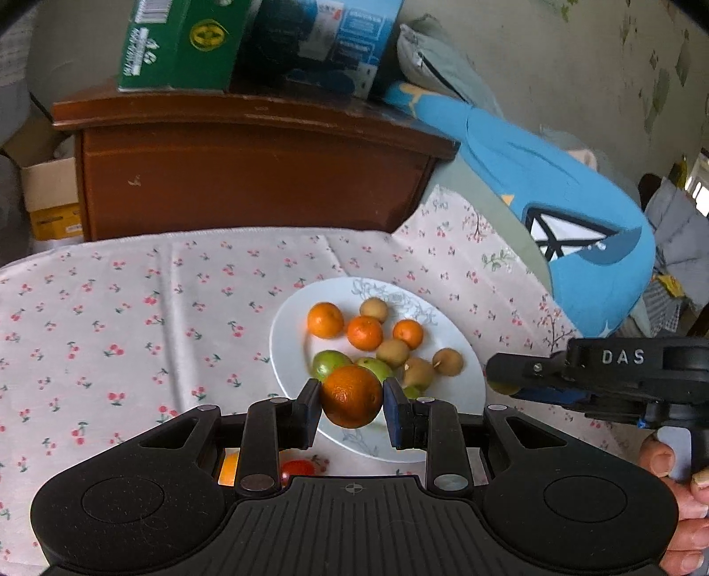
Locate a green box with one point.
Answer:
(177, 44)

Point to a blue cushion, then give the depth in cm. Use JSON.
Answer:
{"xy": [553, 199], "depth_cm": 29.5}

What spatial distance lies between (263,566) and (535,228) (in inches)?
14.65

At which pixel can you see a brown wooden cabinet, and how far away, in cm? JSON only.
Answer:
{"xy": [248, 177], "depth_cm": 33.1}

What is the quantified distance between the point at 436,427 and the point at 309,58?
1.885 ft

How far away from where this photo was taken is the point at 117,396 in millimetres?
188

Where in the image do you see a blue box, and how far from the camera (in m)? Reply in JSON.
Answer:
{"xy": [328, 40], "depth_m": 0.410}

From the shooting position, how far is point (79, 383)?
0.180m

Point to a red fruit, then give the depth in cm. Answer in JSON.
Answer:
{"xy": [297, 467], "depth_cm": 18.8}

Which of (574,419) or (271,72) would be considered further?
(271,72)

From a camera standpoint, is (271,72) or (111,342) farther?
(271,72)

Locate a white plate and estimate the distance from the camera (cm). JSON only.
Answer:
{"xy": [292, 354], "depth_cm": 25.9}

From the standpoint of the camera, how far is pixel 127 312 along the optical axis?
24.2cm

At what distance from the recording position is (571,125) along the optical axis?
35.77 inches

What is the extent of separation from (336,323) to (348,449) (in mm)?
109

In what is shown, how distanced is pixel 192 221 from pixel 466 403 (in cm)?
34.5

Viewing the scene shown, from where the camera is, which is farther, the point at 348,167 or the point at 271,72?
the point at 271,72

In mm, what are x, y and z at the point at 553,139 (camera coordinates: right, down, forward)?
(630, -534, 818)

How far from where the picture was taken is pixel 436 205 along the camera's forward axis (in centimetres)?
43.1

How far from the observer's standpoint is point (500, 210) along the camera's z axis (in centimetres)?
35.5

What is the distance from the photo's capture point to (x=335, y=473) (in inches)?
8.15

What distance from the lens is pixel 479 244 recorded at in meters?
0.380

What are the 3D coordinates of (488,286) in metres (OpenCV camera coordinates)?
(0.159, -0.025, 0.373)
